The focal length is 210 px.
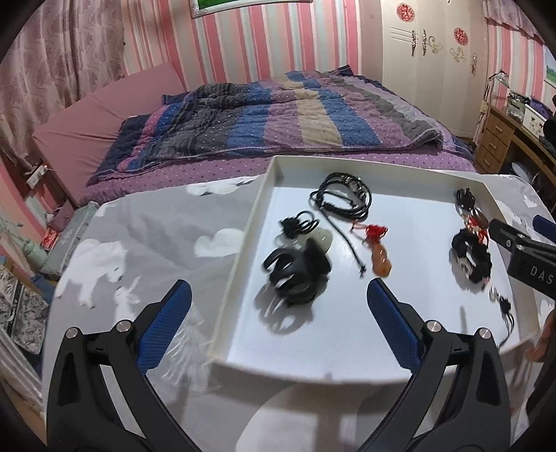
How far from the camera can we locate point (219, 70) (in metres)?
2.048

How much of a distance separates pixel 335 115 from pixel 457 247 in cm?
99.3

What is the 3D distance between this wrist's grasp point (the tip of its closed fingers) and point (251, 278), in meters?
0.070

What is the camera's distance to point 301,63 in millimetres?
2009

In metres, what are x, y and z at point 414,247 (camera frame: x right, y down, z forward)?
(0.147, 0.028, 0.198)

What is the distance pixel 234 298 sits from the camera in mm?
162

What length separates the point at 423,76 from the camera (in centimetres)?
145.4

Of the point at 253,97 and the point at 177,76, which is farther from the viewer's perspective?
the point at 177,76

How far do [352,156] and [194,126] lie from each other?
0.900 meters

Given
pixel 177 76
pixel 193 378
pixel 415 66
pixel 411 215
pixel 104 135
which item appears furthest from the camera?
pixel 177 76

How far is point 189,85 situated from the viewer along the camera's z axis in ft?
7.047

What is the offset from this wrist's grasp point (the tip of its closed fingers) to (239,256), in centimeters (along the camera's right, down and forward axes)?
(-3.1, -0.6, 4.3)

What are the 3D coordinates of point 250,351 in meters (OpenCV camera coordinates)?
(-0.022, 0.104, 0.148)

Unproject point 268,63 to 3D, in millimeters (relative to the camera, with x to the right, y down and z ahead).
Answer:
(-108, -1846, 2011)

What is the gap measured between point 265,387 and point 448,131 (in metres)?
1.318

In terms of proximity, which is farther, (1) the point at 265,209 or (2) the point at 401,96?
(2) the point at 401,96

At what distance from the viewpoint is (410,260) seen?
0.188 meters

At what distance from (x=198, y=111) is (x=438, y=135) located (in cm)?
143.2

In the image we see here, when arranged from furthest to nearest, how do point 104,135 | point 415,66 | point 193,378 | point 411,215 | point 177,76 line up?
1. point 177,76
2. point 415,66
3. point 104,135
4. point 411,215
5. point 193,378

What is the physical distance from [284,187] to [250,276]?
132 mm

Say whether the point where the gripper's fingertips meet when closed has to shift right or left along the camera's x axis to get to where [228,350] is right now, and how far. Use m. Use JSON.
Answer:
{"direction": "left", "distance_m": 0.039}

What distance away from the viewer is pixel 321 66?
2029 mm

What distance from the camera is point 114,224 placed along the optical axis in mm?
264

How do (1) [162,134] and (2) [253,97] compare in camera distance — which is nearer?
(1) [162,134]

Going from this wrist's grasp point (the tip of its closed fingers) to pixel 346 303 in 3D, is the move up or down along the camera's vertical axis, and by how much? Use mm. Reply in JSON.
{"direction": "down", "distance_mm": 36}

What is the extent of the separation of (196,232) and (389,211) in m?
0.230

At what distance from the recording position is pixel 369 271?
0.187 m
